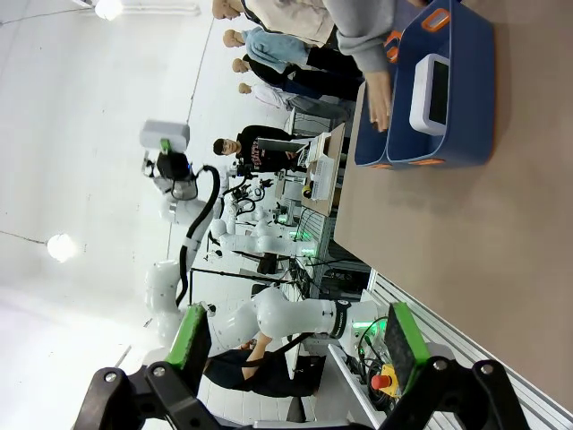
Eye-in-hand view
Operator: The surface at (47,257) — depth (m)?
Robot: about 3.75 m
Operator: Estimate how far from the lens the surface at (104,153) is. (Unit: m)
Robot: about 3.81 m
Operator: Determine whether the surface at (431,337) is positioned farther from the camera than the surface at (98,133).
Robot: no
Operator: If I'm looking through this camera, how far away is the surface at (128,153) (m)?
Robot: about 3.89 m
Operator: The surface at (174,64) is less than 6.7 m from camera, true?
Robot: yes
Operator: What is the distance between the camera and the surface at (72,97) (m)?
Robot: about 3.61 m
Operator: distance the surface at (431,337) and the surface at (104,153)
(Unit: m)
Robot: about 4.37 m
